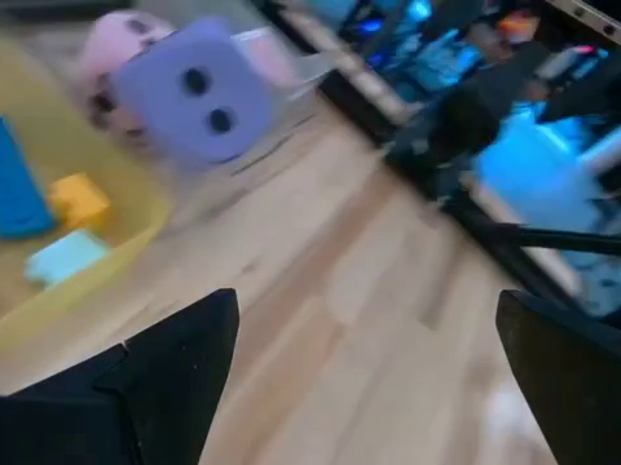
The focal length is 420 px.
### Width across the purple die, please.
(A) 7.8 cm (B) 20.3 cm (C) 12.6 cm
A

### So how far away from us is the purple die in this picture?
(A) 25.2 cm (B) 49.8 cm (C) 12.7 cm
A

